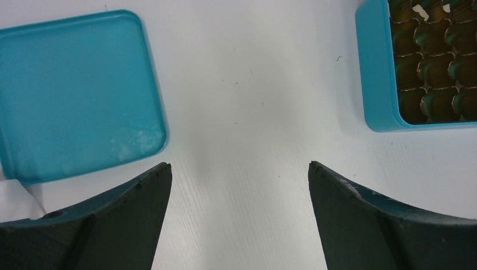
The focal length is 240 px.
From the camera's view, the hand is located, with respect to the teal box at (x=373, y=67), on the left.
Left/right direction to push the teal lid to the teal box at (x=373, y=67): right.
